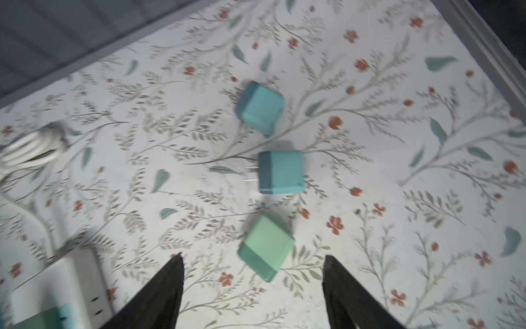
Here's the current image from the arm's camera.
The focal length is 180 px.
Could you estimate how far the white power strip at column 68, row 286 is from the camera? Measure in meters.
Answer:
Measured from the camera, the white power strip at column 68, row 286 is 0.190 meters away.
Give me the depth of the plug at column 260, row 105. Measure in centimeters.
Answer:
The depth of the plug at column 260, row 105 is 20.1 centimeters.
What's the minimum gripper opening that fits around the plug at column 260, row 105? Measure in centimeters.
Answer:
The real width of the plug at column 260, row 105 is roughly 4.7 centimeters.
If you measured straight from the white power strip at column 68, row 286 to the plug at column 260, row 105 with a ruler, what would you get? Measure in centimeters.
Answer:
Going straight from the white power strip at column 68, row 286 to the plug at column 260, row 105 covers 26.6 centimeters.
